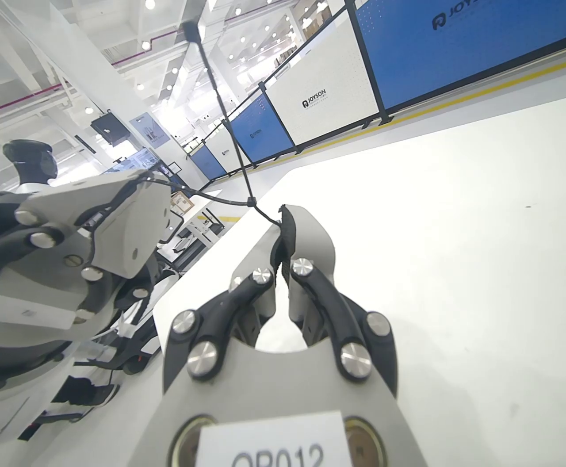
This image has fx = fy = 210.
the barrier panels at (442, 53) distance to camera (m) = 1.6
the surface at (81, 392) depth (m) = 1.3
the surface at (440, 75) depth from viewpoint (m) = 1.7
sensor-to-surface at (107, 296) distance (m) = 0.1
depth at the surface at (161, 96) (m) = 5.2
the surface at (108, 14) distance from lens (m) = 3.8
